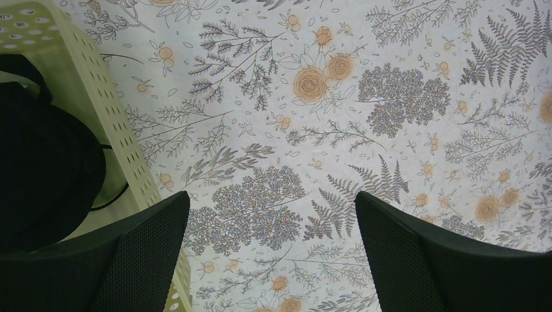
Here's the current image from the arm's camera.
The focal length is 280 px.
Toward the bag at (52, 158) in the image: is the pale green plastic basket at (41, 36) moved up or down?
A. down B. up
A.
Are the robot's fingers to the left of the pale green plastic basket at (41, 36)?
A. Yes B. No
B.
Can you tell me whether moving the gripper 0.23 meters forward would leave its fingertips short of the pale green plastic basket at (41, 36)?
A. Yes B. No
B.
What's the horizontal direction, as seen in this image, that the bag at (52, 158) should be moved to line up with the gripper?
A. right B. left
A.
